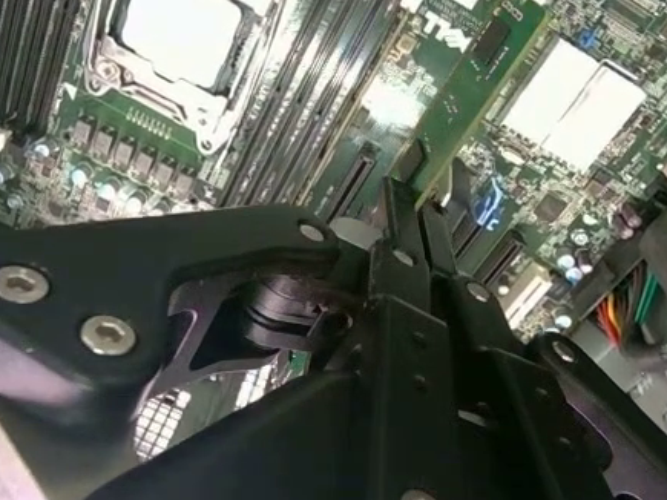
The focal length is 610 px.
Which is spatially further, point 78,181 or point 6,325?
point 78,181

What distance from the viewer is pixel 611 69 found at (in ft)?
0.784

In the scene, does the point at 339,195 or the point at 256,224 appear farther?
the point at 339,195

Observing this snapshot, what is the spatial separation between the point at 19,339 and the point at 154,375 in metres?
0.015

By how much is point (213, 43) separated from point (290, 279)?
0.179 meters

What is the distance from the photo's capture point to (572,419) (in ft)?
0.297

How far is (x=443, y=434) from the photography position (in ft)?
0.247

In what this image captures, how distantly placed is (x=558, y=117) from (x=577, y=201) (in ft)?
0.158

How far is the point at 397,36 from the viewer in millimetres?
251

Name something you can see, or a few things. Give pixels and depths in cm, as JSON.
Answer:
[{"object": "silver heat sink", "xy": [565, 94], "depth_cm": 24.3}]

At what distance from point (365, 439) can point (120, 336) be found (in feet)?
0.103

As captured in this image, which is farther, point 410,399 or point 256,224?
point 256,224

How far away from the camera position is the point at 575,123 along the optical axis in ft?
0.813

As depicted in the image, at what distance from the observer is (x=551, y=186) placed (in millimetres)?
275

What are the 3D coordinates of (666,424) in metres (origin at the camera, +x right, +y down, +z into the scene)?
(0.130, 0.068, 0.230)

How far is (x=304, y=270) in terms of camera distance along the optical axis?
0.362 feet

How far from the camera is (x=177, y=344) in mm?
96

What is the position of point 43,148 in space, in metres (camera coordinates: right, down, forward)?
(-0.137, -0.048, 0.292)
